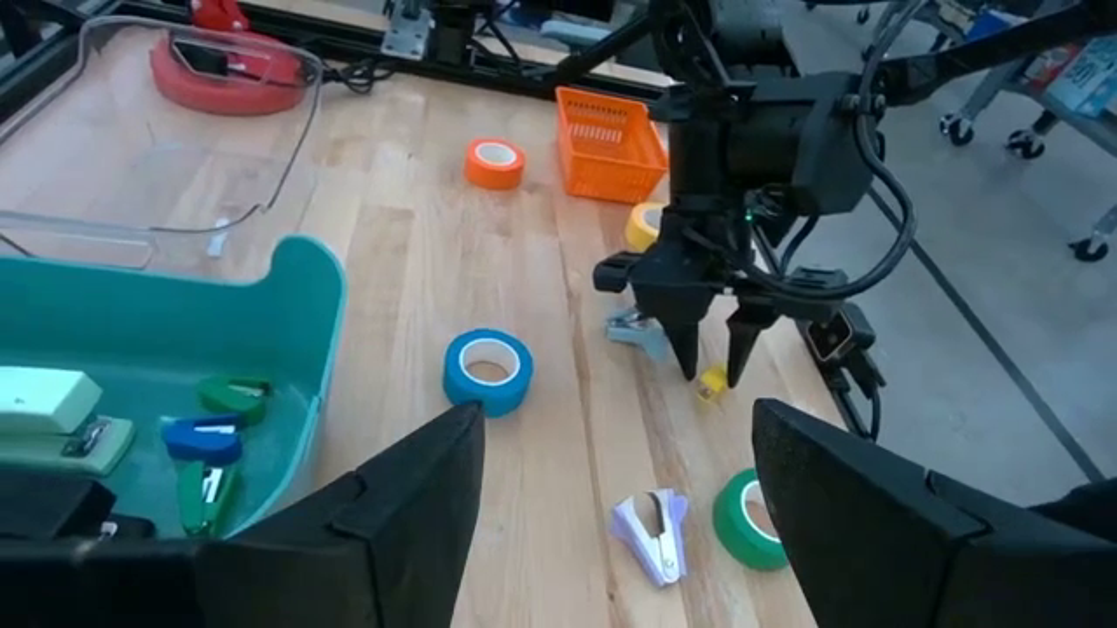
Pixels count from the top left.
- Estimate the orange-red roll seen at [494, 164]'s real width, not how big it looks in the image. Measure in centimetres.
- 6.0 cm
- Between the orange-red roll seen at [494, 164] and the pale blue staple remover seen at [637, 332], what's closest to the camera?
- the pale blue staple remover
